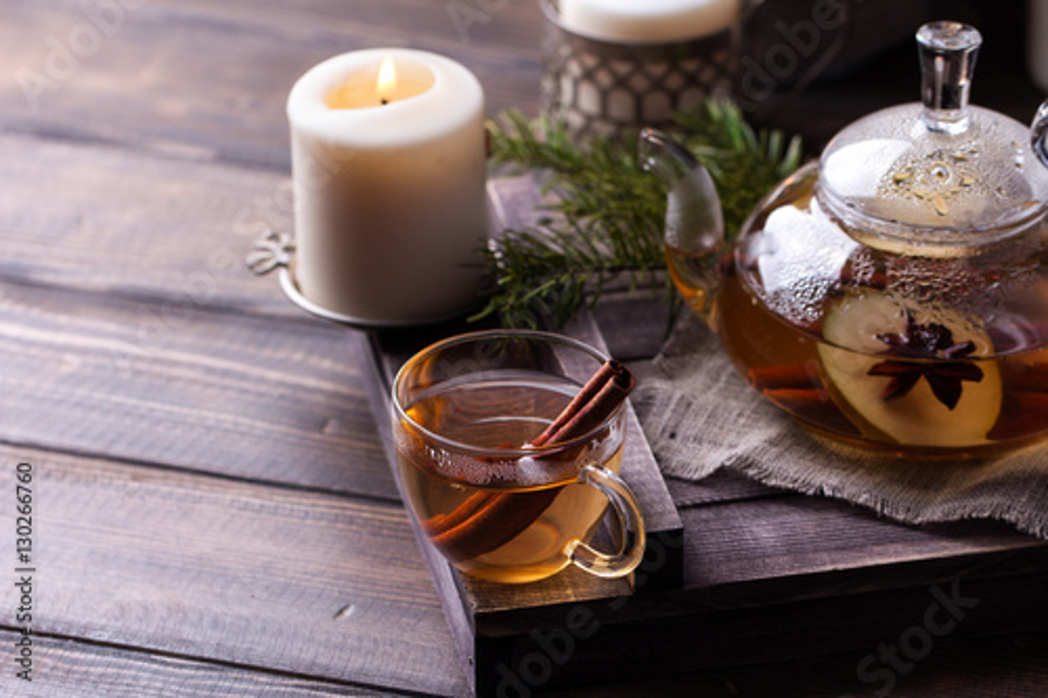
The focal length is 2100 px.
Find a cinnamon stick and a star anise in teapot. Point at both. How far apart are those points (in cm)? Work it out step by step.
Cinnamon stick: pixel (527, 508), depth ≈ 71.2 cm
Star anise in teapot: pixel (927, 361), depth ≈ 75.6 cm
Offset across the image ≈ 15.2 cm
Depth offset = 75.6 - 71.2 = 4.4 cm
Distance = √(offset across the image² + depth offset²) = √(15.2² + 4.4²) = 15.8 cm
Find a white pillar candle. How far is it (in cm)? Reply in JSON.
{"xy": [388, 185], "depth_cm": 81.3}
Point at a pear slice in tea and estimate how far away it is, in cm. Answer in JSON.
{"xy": [910, 372], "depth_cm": 75.9}
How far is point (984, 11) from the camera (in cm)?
118.1
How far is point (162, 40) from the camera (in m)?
1.206
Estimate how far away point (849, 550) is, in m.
0.748
